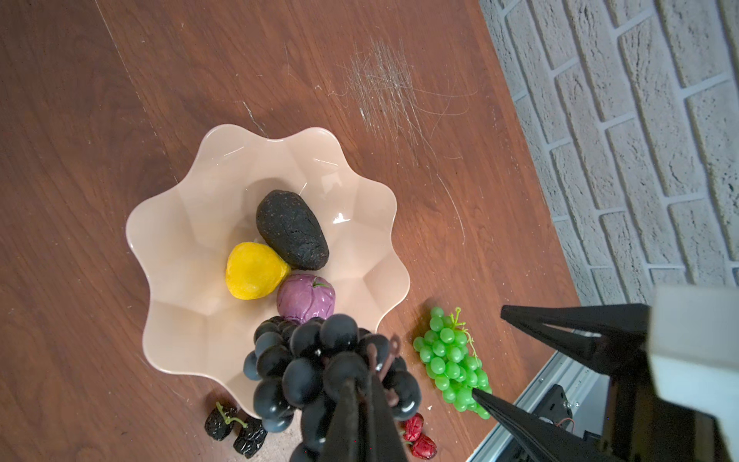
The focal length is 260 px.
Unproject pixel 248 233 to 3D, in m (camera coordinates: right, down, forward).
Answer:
(-0.126, -0.006, 0.284)

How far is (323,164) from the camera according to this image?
300mm

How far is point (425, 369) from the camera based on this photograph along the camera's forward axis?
358mm

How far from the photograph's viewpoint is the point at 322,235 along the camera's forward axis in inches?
10.95

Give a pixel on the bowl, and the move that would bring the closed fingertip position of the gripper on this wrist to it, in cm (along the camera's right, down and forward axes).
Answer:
(176, 239), offset (-16.4, -5.1, 13.4)

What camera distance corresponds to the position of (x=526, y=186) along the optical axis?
534 millimetres

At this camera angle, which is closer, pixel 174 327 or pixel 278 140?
pixel 174 327

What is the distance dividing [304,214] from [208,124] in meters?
0.149

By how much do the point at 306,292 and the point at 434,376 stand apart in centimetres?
21.5

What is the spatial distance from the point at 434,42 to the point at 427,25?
0.028 meters

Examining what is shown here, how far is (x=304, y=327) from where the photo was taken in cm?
12.9

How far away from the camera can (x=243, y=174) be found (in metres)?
0.265

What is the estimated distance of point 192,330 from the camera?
0.226m

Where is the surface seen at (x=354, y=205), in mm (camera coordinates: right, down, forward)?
(-11, -39, 322)

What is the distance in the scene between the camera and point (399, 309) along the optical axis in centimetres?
36.9

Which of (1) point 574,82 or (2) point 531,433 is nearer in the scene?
(2) point 531,433

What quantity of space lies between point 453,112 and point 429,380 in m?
0.416

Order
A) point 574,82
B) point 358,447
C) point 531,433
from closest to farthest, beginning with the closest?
1. point 358,447
2. point 531,433
3. point 574,82

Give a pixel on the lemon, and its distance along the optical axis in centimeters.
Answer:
(252, 275), 24.6 centimeters

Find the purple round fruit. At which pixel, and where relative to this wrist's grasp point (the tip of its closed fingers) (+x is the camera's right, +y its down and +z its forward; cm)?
[305, 297], offset (-5.5, 0.2, 15.8)

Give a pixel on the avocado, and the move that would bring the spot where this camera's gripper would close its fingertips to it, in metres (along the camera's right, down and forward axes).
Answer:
(291, 230), offset (-0.070, -0.059, 0.161)
